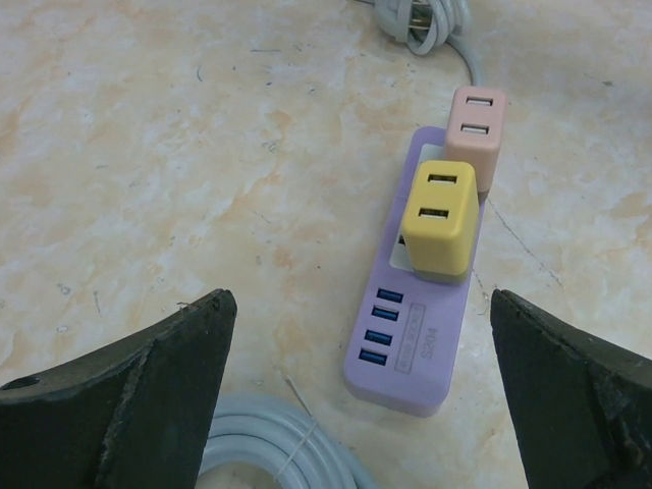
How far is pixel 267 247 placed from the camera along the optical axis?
270 millimetres

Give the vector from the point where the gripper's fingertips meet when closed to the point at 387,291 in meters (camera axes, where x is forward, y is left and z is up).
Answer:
(0.067, -0.019, -0.004)

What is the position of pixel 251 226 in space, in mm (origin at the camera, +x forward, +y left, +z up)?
(278, 46, 11)

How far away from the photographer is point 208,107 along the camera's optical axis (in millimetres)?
332

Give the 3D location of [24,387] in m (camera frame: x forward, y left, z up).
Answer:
(0.075, 0.049, -0.023)

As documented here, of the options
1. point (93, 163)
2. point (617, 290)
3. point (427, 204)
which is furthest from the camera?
point (93, 163)

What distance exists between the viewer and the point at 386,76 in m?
0.328

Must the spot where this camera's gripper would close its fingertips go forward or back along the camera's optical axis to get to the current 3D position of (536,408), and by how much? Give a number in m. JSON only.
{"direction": "back", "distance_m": 0.041}

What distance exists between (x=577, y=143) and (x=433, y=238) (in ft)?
0.575

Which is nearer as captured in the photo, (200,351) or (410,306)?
(200,351)

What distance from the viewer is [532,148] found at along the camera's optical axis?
283 millimetres

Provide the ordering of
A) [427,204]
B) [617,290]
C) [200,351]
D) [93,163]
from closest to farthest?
[200,351]
[427,204]
[617,290]
[93,163]

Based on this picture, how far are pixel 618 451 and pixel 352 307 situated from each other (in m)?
0.176

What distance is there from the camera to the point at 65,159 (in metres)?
0.323

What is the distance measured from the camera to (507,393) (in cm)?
12.8

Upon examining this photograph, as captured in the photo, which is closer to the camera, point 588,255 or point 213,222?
point 588,255

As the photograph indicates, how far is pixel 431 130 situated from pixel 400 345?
0.132 metres

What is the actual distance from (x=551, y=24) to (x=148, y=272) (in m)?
0.353

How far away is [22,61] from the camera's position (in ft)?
1.252

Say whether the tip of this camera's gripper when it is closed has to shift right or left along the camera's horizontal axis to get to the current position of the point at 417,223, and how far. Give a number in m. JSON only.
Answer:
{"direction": "right", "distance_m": 0.026}

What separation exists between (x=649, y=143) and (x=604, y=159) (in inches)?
1.39

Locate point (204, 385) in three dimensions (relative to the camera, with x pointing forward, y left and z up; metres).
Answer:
(0.125, 0.034, -0.039)

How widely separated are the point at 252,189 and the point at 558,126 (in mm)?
212

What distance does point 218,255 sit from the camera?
0.271m

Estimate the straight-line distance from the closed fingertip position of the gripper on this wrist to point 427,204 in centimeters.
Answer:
5.8

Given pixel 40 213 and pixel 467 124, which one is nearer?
pixel 467 124

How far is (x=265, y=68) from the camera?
34.7cm
